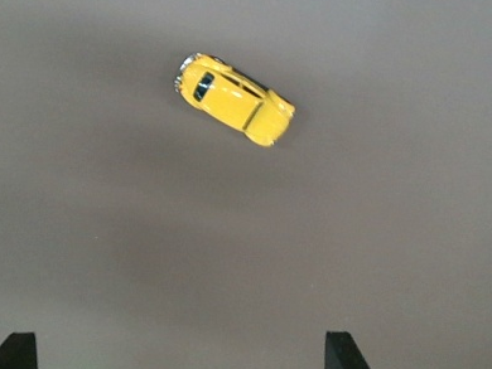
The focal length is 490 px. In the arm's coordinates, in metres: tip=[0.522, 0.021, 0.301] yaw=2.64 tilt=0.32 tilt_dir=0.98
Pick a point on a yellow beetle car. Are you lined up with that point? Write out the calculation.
Yellow beetle car: pixel (213, 88)
Going straight down, the gripper lands at: (209, 101)
Offset right in the picture ≈ 0.004 m
Offset up in the picture ≈ 0.010 m
Picture right, in the arm's axes = (cos(yaw), sin(yaw)) = (cos(2.64), sin(2.64)) = (-0.877, 0.481)
Picture up, in the arm's axes = (-sin(yaw), cos(yaw)) = (-0.481, -0.877)
Move = offset right * picture right + offset up * picture up = 0.004 * (-0.877, 0.481) + 0.010 * (-0.481, -0.877) = (-0.008, -0.007) m
Goal = tip + move = (0.522, 0.021) + (-0.008, -0.007) = (0.514, 0.014) m
Length of the move = sqrt((-0.008)^2 + (-0.007)^2) = 0.011 m
Lined up (within 0.02 m)? 0.011 < 0.02, so yes
